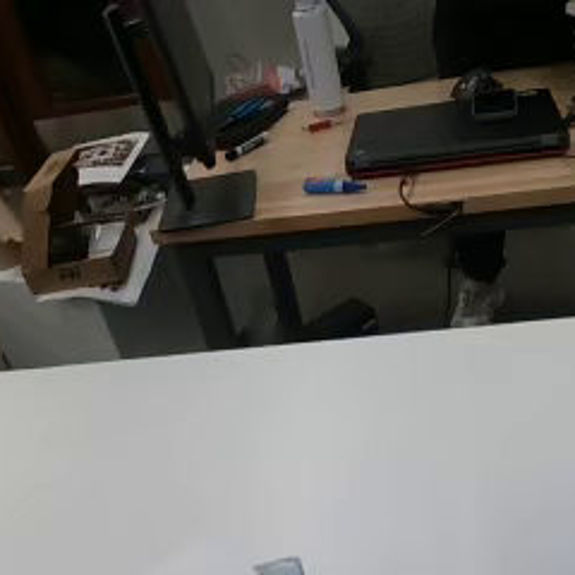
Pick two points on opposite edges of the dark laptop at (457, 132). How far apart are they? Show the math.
True size ~ 35.8 cm
Edge pixels: (350, 146), (561, 120)
Apparent size = sqrt((561 - 350)**2 + (146 - 120)**2) = 213 px
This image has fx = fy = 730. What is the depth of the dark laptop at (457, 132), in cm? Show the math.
Depth = focal length * true size / apparent size = 730 * 35.8 / 213 = 122.7 cm
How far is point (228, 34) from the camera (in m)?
3.137
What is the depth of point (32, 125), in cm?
368.0
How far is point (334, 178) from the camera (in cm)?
130.3
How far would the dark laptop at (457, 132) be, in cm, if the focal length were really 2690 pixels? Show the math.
Depth = focal length * true size / apparent size = 2690 * 35.8 / 213 = 452.1 cm
